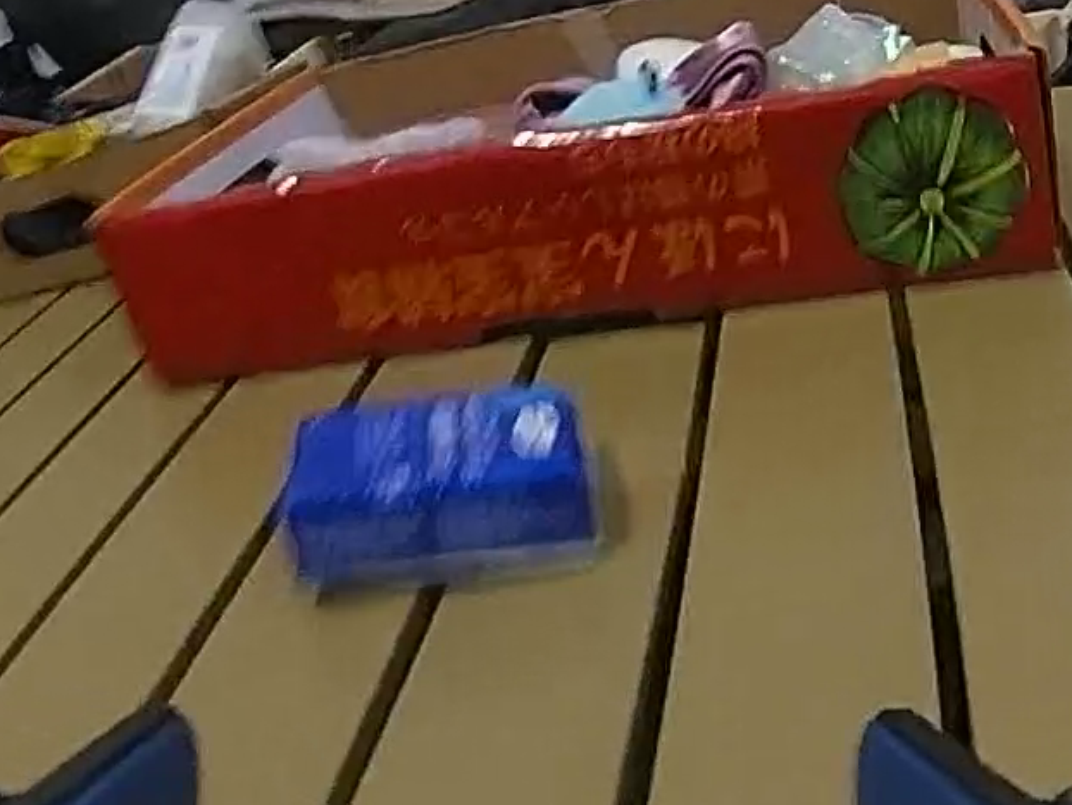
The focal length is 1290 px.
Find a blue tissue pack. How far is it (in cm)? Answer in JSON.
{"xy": [436, 485], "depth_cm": 29.7}
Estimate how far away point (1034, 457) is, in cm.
28.6
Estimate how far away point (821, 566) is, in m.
0.272
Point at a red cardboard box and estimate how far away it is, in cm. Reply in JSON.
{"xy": [790, 197], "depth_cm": 37.7}
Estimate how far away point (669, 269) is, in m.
0.398
